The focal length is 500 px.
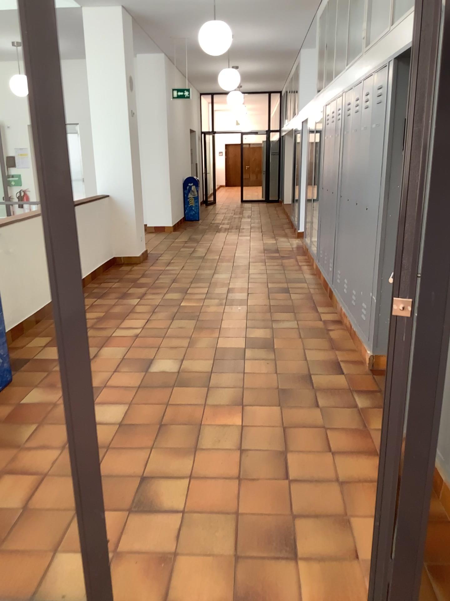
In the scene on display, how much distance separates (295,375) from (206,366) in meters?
0.68

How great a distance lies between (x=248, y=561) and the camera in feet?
6.54

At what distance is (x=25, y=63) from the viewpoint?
120cm

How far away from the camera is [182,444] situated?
111 inches

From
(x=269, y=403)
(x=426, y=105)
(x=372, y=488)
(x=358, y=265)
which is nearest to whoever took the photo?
(x=426, y=105)

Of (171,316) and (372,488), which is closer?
(372,488)

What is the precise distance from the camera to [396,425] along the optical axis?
1.43m

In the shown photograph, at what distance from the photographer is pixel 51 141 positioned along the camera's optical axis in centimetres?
129

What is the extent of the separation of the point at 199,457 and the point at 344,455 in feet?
2.56

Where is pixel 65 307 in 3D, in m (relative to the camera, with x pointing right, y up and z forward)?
(-0.43, -0.04, 1.34)

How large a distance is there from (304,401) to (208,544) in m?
1.38

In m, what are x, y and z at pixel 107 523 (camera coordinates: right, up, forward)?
(-0.51, -1.01, 2.20)

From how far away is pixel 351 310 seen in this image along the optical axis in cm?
449

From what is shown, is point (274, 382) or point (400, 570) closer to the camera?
point (400, 570)

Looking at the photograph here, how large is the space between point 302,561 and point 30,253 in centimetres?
380

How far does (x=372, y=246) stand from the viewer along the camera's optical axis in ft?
12.3

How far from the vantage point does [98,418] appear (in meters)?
3.14

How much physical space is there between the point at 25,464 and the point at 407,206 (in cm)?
234

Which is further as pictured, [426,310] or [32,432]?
[32,432]

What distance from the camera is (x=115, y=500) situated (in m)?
2.36

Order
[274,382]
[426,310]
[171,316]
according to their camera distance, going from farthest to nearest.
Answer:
[171,316] → [274,382] → [426,310]

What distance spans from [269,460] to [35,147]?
2.00 metres

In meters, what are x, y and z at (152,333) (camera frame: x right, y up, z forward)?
(-0.65, -0.36, 4.53)
